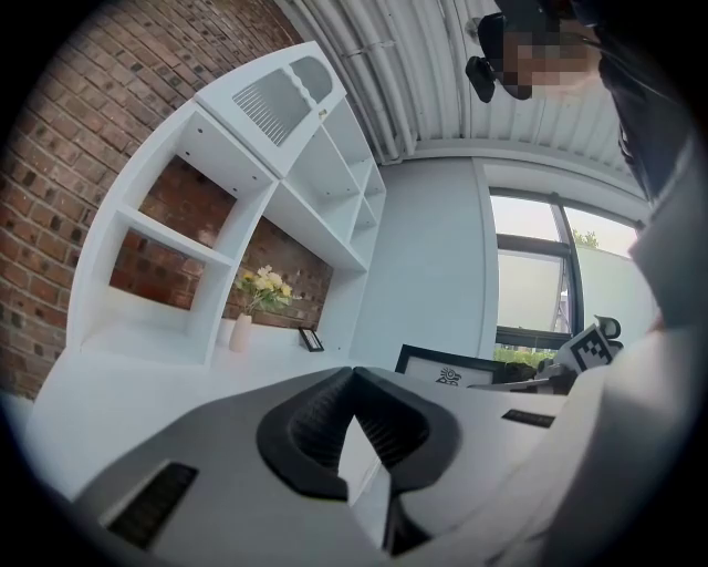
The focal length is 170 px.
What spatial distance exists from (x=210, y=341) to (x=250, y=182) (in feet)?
1.37

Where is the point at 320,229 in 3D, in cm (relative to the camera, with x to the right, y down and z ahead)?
(-12.3, -20.0, 62.0)

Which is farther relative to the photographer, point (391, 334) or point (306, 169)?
point (391, 334)

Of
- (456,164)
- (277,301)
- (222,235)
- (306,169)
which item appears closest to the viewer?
(222,235)

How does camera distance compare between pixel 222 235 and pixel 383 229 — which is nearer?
pixel 222 235

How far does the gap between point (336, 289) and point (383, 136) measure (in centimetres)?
143.4

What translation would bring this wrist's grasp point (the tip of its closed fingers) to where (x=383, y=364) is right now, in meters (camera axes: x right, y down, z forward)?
(0.198, 0.496, 0.909)

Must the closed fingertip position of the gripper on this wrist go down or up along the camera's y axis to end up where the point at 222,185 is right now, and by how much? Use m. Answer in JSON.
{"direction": "up", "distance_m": 0.358}

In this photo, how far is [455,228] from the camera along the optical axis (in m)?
1.12

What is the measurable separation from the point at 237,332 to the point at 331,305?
1.951ft

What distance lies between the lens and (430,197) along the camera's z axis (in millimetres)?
1283

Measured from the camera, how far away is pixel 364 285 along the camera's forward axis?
0.95m

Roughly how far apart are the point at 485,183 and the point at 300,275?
5.607 ft

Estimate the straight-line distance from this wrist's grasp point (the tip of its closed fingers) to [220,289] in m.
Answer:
0.36

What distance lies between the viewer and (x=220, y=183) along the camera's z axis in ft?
1.30

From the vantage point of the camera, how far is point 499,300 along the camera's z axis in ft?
3.76

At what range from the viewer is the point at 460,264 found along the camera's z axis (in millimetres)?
1031

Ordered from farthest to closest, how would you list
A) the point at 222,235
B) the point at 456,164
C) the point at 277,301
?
the point at 456,164, the point at 277,301, the point at 222,235

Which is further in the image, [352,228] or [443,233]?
[443,233]

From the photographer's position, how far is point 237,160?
303mm

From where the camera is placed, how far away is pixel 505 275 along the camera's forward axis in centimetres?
117.8

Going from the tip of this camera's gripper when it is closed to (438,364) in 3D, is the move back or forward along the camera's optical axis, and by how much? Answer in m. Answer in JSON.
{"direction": "forward", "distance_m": 0.097}

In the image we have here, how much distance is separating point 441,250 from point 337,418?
1262 mm

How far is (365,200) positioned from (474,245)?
0.84 metres

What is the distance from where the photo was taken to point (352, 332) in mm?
893

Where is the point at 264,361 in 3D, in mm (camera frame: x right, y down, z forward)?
(-278, 256, 467)

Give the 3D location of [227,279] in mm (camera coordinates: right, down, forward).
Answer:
(-268, -4, 310)
